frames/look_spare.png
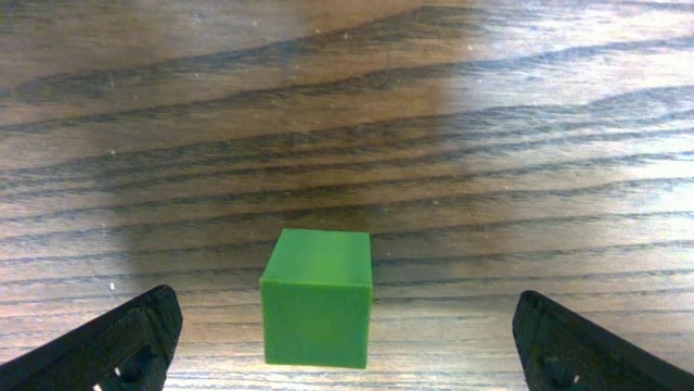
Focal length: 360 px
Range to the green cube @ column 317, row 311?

Approximately 8.1 centimeters.

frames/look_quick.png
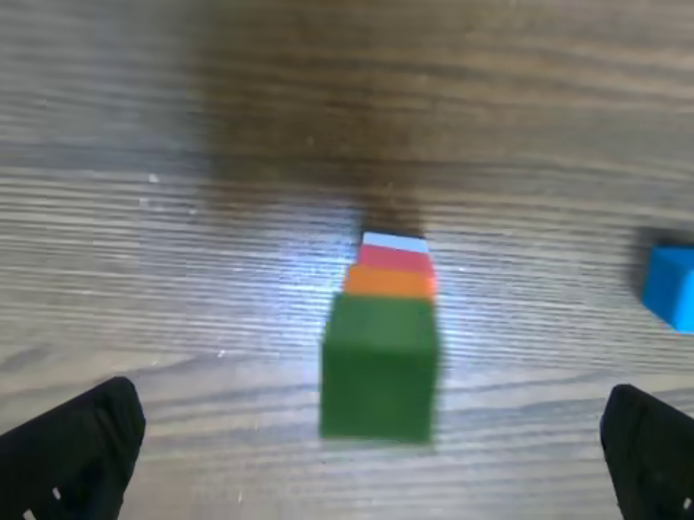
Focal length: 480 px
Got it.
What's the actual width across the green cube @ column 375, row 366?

That'd be about 2.5 centimeters.

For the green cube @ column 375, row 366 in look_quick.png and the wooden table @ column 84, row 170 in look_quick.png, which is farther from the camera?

That would be the wooden table.

